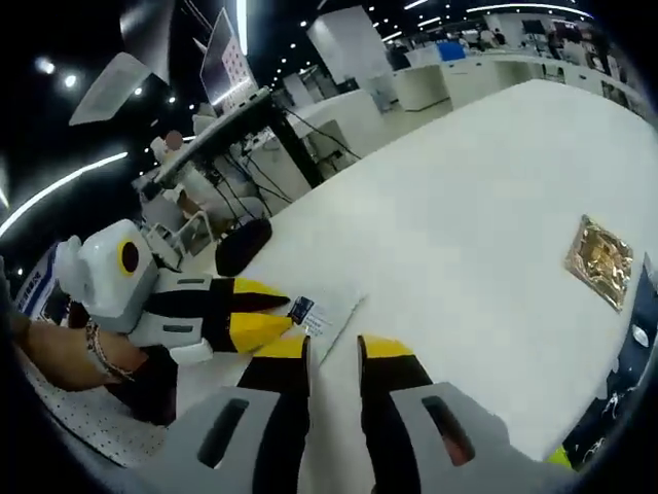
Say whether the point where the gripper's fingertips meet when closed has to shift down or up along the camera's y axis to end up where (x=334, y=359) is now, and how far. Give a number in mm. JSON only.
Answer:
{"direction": "down", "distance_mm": 23}

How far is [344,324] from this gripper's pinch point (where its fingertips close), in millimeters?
18

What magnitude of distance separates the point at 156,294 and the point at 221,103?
0.572 m

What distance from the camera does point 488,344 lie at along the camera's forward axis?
8.8cm

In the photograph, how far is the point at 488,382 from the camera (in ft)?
0.241

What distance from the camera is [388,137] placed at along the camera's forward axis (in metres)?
1.810

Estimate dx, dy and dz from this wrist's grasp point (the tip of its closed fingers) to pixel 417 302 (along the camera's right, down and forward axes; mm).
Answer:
(45, -16, 5)

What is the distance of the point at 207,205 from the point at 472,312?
4.966 feet

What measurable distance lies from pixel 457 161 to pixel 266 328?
0.266m

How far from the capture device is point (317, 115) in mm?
1523

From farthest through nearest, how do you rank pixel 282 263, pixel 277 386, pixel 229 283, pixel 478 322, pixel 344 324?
pixel 282 263 > pixel 229 283 > pixel 344 324 > pixel 478 322 > pixel 277 386

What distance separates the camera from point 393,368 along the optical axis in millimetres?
68

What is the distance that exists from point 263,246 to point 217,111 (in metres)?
0.545

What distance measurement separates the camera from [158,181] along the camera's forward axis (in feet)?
0.855

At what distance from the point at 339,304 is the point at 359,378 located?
0.061m

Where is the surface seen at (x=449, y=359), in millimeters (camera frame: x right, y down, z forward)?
(65, 65, 95)

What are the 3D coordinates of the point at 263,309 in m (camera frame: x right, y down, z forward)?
(-0.062, 0.060, 0.182)

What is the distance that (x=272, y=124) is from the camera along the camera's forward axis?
55.6 cm

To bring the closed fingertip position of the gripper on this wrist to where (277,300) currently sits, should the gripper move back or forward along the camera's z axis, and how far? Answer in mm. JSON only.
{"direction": "forward", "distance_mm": 55}

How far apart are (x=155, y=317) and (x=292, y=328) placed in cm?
11.4

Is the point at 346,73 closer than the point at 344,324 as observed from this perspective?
No

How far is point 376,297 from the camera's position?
0.150 m

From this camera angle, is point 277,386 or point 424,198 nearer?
point 277,386

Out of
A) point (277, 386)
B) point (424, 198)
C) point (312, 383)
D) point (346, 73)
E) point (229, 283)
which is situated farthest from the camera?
point (346, 73)

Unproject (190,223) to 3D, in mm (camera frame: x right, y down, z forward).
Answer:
(-990, -129, 1281)

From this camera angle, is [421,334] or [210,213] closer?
[421,334]

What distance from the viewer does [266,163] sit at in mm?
1566
